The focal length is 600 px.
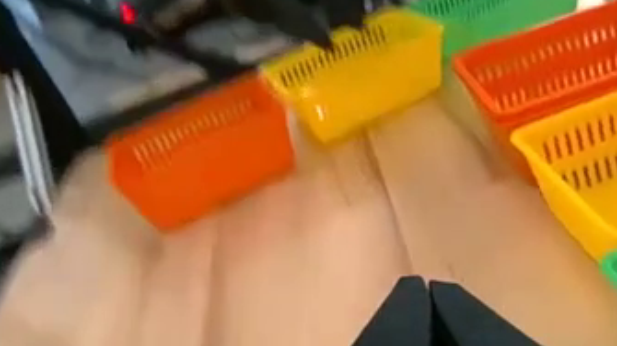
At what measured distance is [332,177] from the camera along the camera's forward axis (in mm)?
488

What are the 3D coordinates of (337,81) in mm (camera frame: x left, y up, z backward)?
(-26, 77, -512)

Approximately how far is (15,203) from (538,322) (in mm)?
577

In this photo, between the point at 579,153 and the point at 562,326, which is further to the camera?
the point at 579,153

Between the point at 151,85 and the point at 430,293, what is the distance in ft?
2.462

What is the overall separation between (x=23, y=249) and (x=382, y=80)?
1.202 feet

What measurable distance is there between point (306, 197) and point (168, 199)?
0.110 metres

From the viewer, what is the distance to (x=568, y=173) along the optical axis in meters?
0.344

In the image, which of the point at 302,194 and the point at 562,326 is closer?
the point at 562,326

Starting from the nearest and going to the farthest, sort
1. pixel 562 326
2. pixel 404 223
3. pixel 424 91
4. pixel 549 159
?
pixel 562 326 < pixel 549 159 < pixel 404 223 < pixel 424 91

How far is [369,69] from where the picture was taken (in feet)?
1.693

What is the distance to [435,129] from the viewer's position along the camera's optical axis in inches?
19.49

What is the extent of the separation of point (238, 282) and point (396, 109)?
0.228 m

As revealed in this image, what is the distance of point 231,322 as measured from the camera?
38.1 cm

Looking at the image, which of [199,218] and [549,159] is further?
[199,218]

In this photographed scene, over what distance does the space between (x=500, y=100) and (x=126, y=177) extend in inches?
12.76

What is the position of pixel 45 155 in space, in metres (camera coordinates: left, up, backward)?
(0.283, 0.018, -0.686)

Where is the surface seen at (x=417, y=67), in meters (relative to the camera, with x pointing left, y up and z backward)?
(-0.098, 0.094, -0.532)

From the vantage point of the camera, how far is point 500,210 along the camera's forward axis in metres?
0.377

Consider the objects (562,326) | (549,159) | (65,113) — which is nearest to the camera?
(562,326)

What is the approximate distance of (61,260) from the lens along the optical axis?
0.537m

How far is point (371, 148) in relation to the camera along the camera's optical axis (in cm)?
50.7

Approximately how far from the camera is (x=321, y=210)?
453 mm
